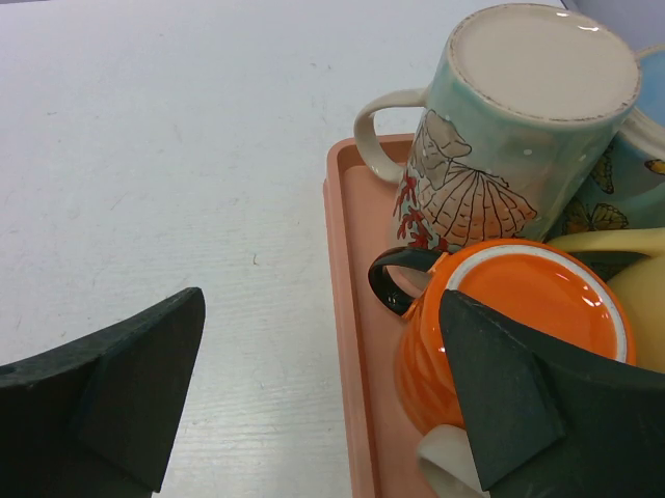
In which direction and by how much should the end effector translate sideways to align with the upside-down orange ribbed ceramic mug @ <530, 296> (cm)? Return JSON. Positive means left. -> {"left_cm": -8.5}
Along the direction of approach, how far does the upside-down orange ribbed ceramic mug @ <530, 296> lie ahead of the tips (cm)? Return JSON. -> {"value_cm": 1.0}
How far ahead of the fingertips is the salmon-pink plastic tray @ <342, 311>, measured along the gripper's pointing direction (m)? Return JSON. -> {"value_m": 0.044}
